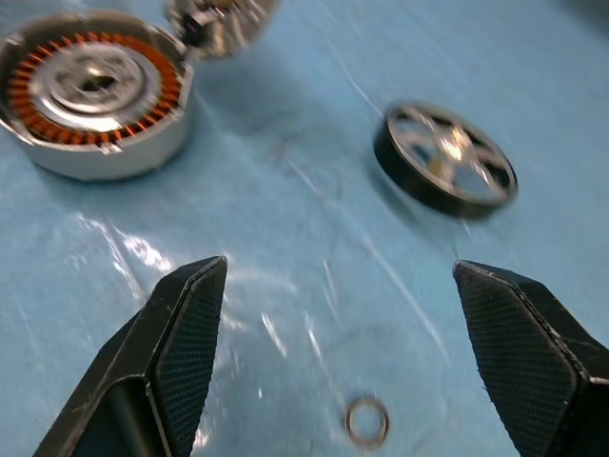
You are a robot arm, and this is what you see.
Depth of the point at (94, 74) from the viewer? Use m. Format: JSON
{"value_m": 0.184}
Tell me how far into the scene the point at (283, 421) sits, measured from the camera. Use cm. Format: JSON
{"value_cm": 15.8}
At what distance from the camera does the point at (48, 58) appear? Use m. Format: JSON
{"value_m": 0.185}
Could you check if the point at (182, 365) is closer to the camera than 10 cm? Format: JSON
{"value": true}
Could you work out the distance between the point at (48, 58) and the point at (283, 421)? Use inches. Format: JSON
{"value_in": 8.1}
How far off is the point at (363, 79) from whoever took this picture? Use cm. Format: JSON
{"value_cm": 26.2}
